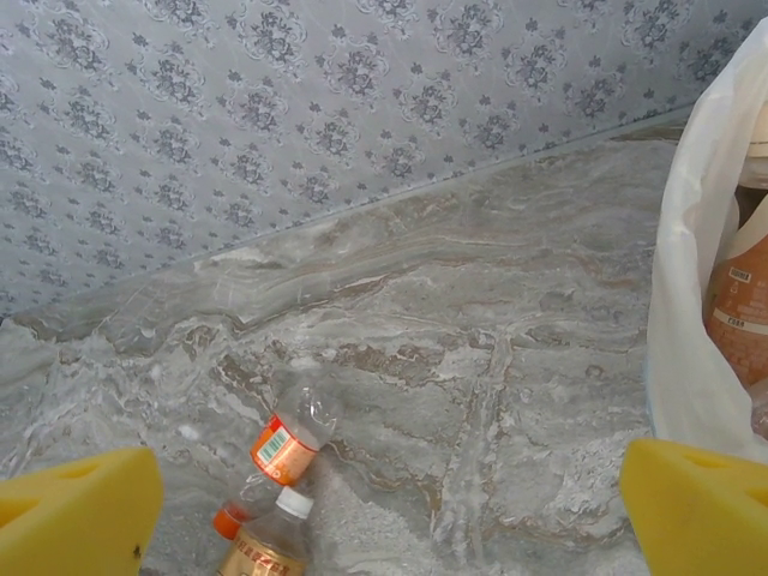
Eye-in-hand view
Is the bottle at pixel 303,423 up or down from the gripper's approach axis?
down
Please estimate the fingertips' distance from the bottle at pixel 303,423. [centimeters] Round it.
35cm
